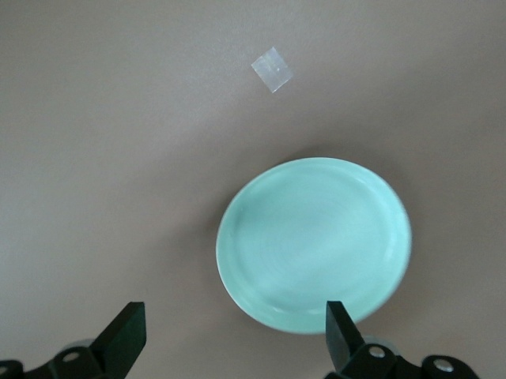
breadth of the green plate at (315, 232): 7.3 inches
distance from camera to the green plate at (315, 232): 11.8 inches
